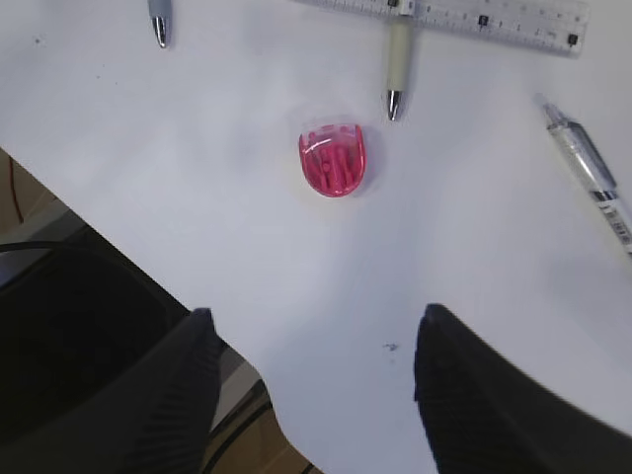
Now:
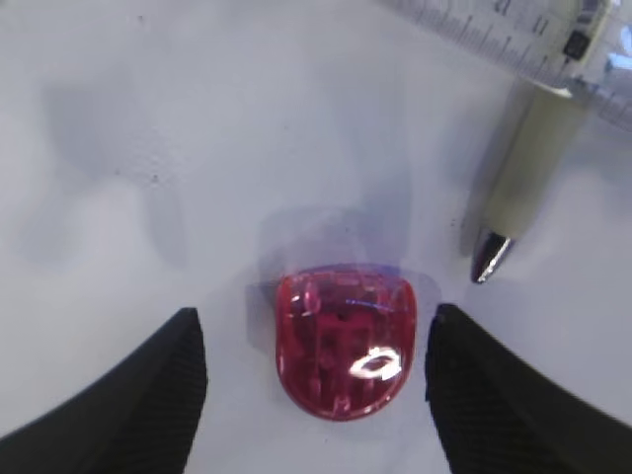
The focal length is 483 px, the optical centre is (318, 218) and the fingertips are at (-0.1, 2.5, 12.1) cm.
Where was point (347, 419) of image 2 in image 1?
[341, 193]
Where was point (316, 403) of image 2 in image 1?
[326, 190]
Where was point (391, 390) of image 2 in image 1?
[360, 175]
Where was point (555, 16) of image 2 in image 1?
out of view
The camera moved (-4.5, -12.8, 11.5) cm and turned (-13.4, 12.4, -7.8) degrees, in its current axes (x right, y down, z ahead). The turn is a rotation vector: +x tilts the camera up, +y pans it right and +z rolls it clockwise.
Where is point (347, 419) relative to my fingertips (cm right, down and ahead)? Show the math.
Match in image 1: (341, 193)
Lens distortion: small
Without the rotation = (341, 193) rotated by (13.4, -12.4, 7.8) degrees = (246, 71)
Disparity in y = 71 - 419 = -348 px
Pixels from centre = 71 - 218 = -147 px
Depth = (focal length * move down - pixels from centre * move ahead) / disparity = (483 * (-12.8) - (-147) * 11.5) / (-348) = (-6182.4 - (-1690.5)) / (-348) = -4491.9 / (-348) = 12.9 cm
Right of the camera = (x - centre x) * depth / focal length = (347 - 318) * 12.9 / 483 = 0.8 cm
Down from the camera = (y - centre y) * depth / focal length = (419 - 218) * 12.9 / 483 = 5.4 cm
From the fingertips = (right, down, depth) - fingertips = (0.8, 5.4, 12.9) - (-0.1, 2.5, 12.1) = (0.9, 2.9, 0.8) cm
Between the fingers? no
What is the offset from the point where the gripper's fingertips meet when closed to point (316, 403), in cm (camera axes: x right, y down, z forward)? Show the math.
Match in image 1: (326, 190)
Lens distortion: small
Without the rotation = (326, 190) rotated by (13.4, -12.4, 7.8) degrees = (230, 65)
Disparity in y = 65 - 403 = -338 px
Pixels from centre = 65 - 218 = -153 px
Depth = (focal length * move down - pixels from centre * move ahead) / disparity = (483 * (-12.8) - (-153) * 11.5) / (-338) = (-6182.4 - (-1759.5)) / (-338) = -4422.9 / (-338) = 13.1 cm
Right of the camera = (x - centre x) * depth / focal length = (316 - 318) * 13.1 / 483 = -0.1 cm
Down from the camera = (y - centre y) * depth / focal length = (403 - 218) * 13.1 / 483 = 5.0 cm
From the fingertips = (right, down, depth) - fingertips = (-0.1, 5.0, 13.1) - (-0.1, 2.5, 12.1) = (0.0, 2.5, 1.0) cm
Between the fingers? no
